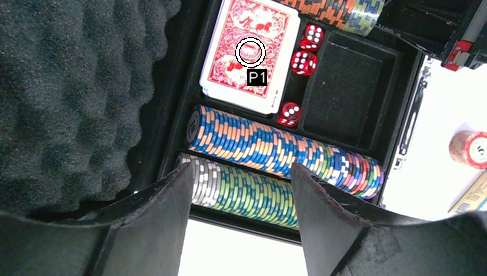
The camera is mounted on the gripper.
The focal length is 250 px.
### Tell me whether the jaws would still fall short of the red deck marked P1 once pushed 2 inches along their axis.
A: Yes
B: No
A: Yes

